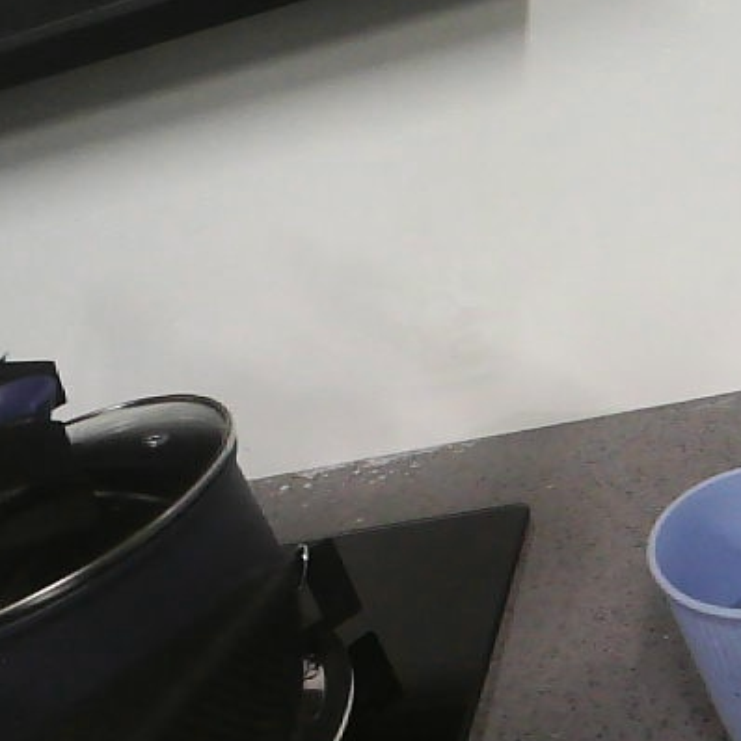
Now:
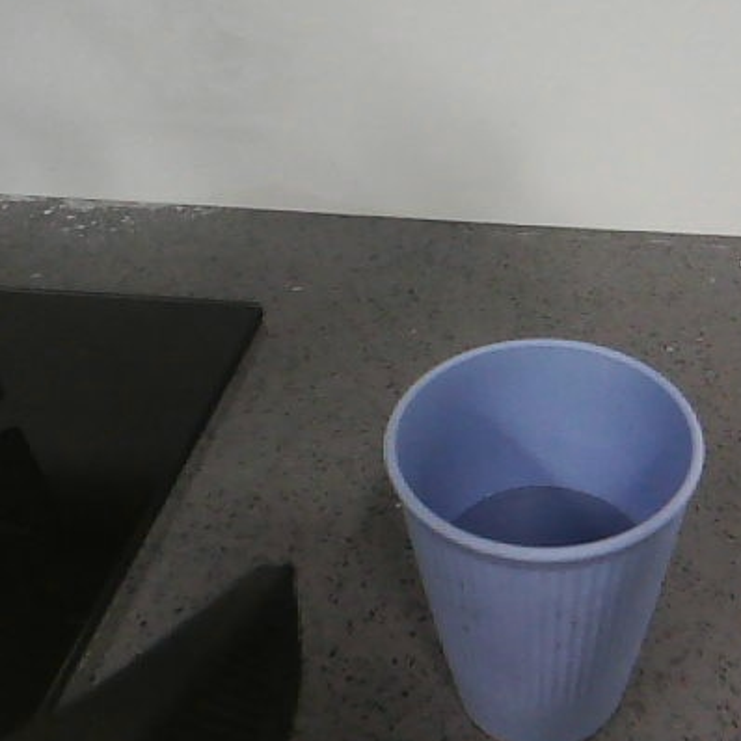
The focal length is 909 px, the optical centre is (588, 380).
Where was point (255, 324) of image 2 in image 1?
[526, 520]
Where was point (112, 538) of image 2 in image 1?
[459, 696]
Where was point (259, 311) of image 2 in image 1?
[527, 509]
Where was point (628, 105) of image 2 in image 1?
out of view
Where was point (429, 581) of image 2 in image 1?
[702, 662]
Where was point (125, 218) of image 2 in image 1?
[414, 463]
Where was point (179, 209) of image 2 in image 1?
[451, 446]
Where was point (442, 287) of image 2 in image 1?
[663, 459]
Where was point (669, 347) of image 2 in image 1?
out of view
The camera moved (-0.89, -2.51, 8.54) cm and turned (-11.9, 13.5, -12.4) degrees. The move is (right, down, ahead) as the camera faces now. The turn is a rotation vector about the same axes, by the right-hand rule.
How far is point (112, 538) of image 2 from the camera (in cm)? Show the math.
Same point in image 1: (459, 696)
Lens distortion: small
Corrected for the turn = (459, 696) rotated by (11.9, -13.5, 12.4) degrees = (193, 452)
Shift in y = 452 − 538 = -86 px
Pixels from centre = 452 − 380 = 72 px
Depth = (focal length × move down − pixels from centre × move ahead) / shift = (909 × (-2.51) − 72 × 8.54) / (-86) = (-2281.59 − 614.88) / (-86) = -2896.47 / (-86) = 33.7 cm
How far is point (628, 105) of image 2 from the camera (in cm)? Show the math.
Same point in image 1: out of view, so can't triangulate
Depth ≈ 49.0 cm
